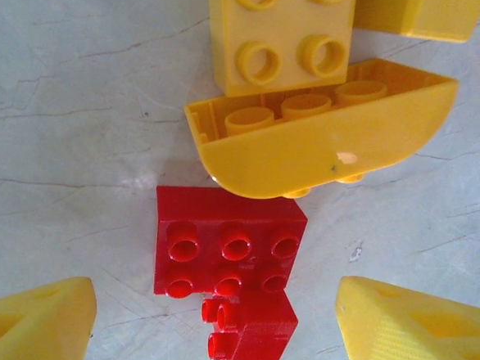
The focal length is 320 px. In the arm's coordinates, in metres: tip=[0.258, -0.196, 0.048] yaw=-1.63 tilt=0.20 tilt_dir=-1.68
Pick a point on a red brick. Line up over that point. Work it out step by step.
Red brick: at (231, 248)
Where the gripper would land: (208, 265)
Gap right in the image ≈ 0.007 m
Gap up in the image ≈ 0.006 m
Image right, in the arm's axes = (cos(yaw), sin(yaw)) = (cos(-1.63), sin(-1.63)) = (-0.059, -0.998)
Image up, in the arm's axes = (-sin(yaw), cos(yaw)) = (0.998, -0.059)
Move = gap right * image right + gap up * image up = 0.007 * (-0.059, -0.998) + 0.006 * (0.998, -0.059) = (0.006, -0.007) m
Goal = tip + move = (0.258, -0.196) + (0.006, -0.007) = (0.264, -0.203) m
Length of the move = sqrt(0.006^2 + (-0.007)^2) = 0.009 m
Lined up before moving (within 0.02 m)? 0.009 < 0.02, so yes
